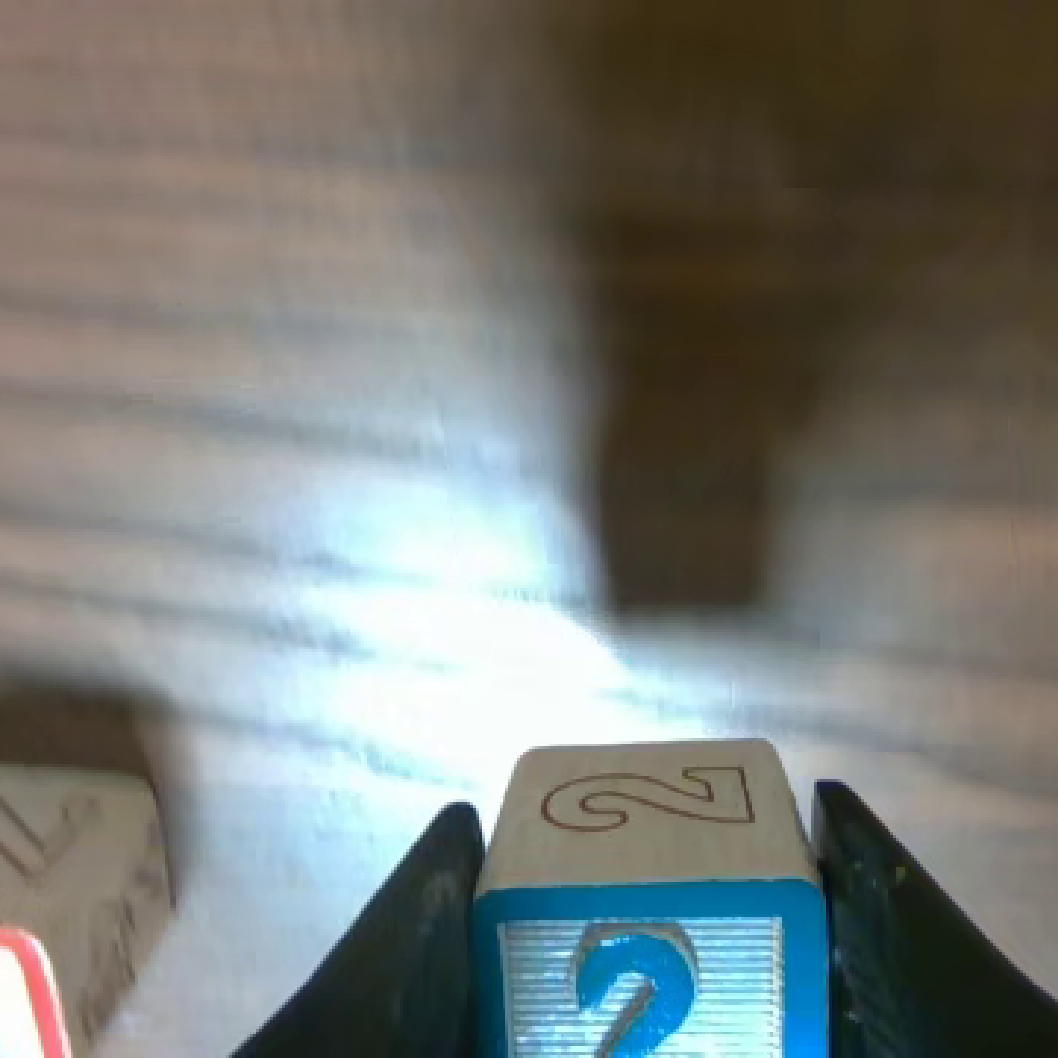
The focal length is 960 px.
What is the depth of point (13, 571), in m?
0.131
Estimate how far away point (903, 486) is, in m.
0.123
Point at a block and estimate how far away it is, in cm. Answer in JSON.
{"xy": [648, 891], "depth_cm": 7.6}
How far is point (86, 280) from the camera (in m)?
0.115
